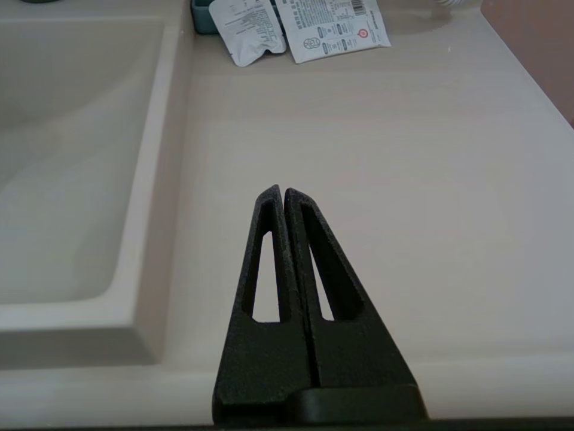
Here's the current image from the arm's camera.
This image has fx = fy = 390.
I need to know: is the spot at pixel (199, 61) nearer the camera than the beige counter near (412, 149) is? no
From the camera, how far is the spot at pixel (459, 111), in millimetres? about 401 millimetres
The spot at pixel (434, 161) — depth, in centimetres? about 35.7 centimetres
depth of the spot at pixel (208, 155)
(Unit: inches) about 13.8 inches
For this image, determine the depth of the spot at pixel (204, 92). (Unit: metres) about 0.404 metres
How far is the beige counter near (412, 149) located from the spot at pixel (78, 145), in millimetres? about 351 millimetres
